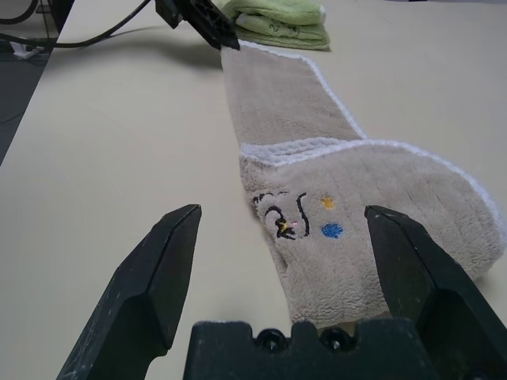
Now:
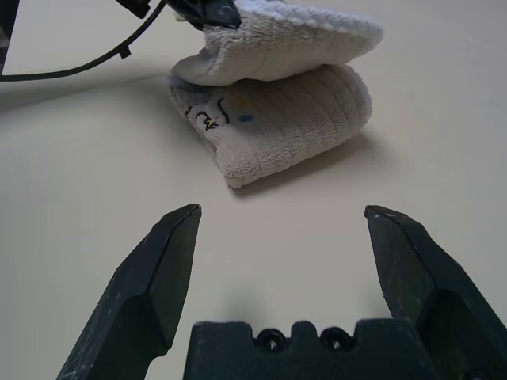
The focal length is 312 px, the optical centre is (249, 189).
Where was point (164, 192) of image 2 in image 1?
hidden
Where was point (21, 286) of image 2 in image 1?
[40, 289]
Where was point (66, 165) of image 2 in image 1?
[100, 171]
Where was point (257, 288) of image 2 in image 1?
hidden
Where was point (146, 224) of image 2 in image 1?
hidden
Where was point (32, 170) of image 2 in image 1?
[67, 171]
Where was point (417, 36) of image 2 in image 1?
[459, 92]
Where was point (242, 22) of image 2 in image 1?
moved
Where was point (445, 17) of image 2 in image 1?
[488, 77]
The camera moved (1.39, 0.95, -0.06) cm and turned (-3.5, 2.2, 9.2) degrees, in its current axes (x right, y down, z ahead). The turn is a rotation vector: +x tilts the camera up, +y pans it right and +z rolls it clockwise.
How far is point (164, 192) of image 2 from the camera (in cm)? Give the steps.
Same point in image 1: hidden, so can't triangulate
Depth ≈ 22.6 cm
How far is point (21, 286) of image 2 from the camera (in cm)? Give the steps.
Same point in image 1: (40, 289)
Lens distortion: small
Corrected for the turn = (40, 289) rotated by (3.5, -2.2, -9.2) degrees = (44, 304)
Shift in x = 44 - 21 = 23 px
Pixels from centre = 44 - 249 = -205 px
Depth = (focal length × move right - pixels from centre × move ahead) / shift = (312 × 1.39 - (-205) × (-0.06)) / 23 = (433.68 - 12.3) / 23 = 421.38 / 23 = 18.3 cm
